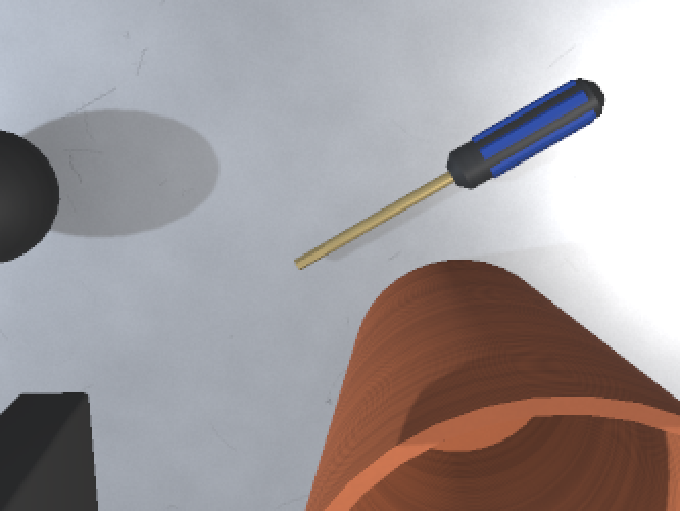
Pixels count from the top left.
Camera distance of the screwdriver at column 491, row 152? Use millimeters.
208 millimetres
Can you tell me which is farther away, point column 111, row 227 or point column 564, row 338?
Point column 111, row 227
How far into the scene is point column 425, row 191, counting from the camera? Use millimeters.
216 millimetres
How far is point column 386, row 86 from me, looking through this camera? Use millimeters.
216 millimetres
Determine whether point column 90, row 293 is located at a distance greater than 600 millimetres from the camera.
Nope
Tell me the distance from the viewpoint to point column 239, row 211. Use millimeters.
227 millimetres
